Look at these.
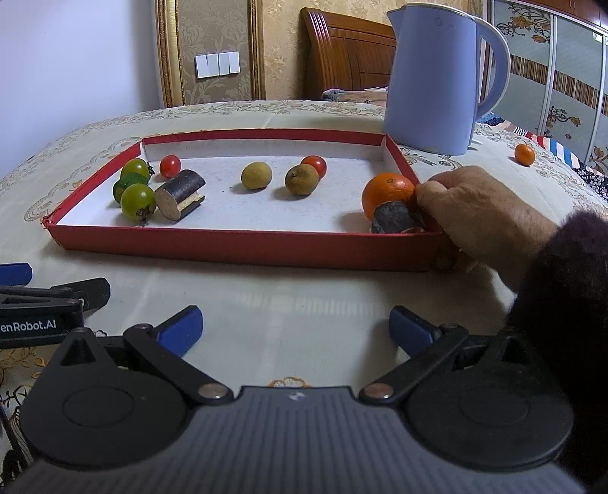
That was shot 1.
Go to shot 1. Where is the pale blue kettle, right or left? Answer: Right.
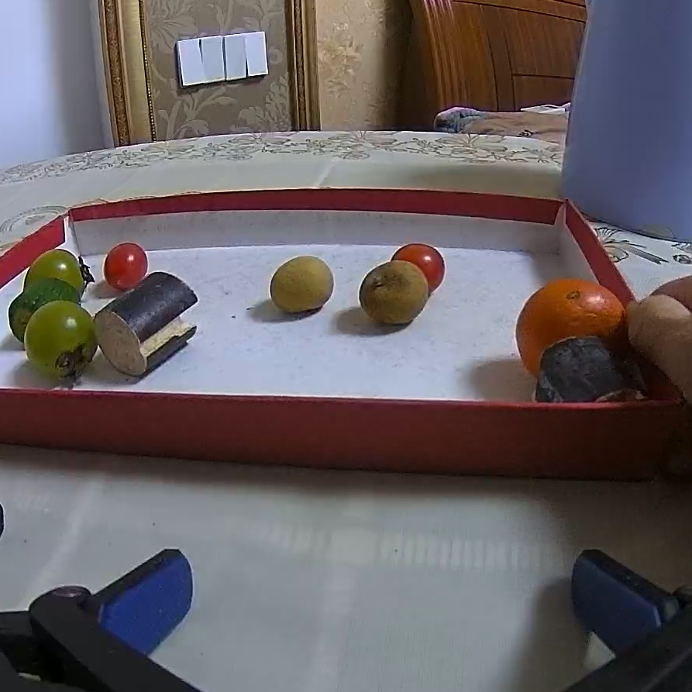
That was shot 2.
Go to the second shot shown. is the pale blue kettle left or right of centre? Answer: Right.
